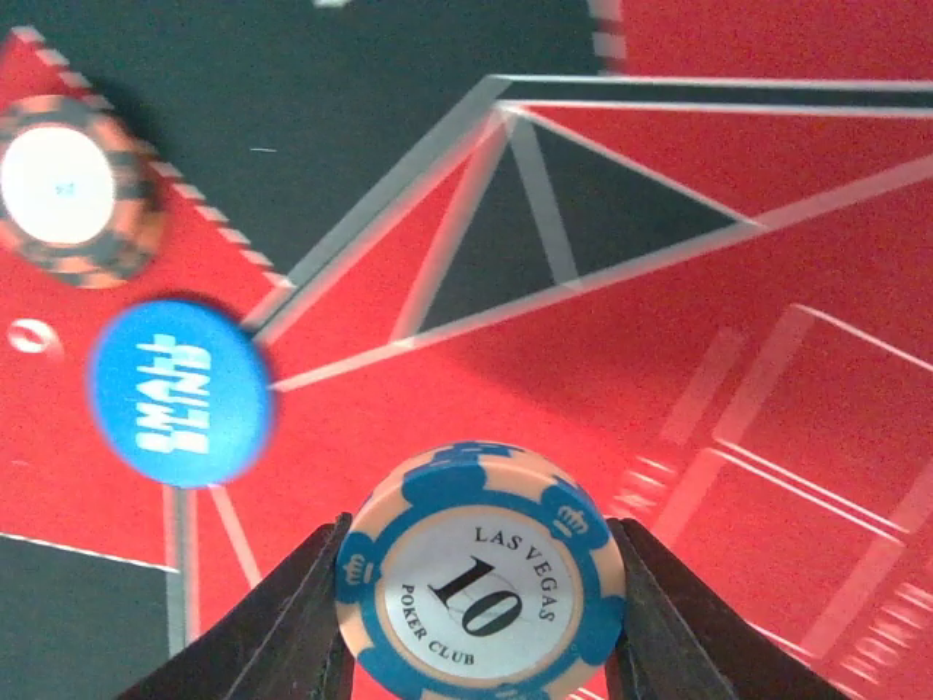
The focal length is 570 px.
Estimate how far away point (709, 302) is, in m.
0.126
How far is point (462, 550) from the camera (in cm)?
7.5
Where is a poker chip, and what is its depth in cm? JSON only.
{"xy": [481, 575], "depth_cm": 7.5}
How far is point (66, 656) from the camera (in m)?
0.166
